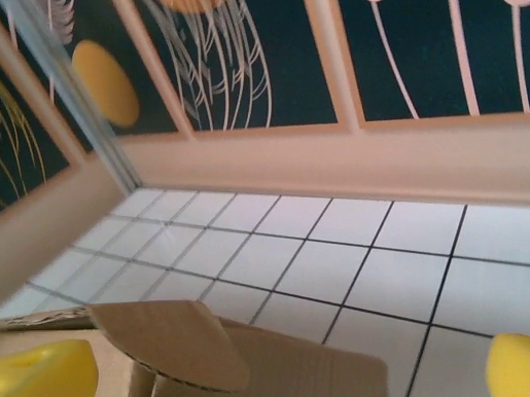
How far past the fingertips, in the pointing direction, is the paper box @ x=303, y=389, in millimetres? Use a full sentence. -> Depth-wise, along the approach, the paper box @ x=303, y=389 lies in front of the fingers by 58 mm.
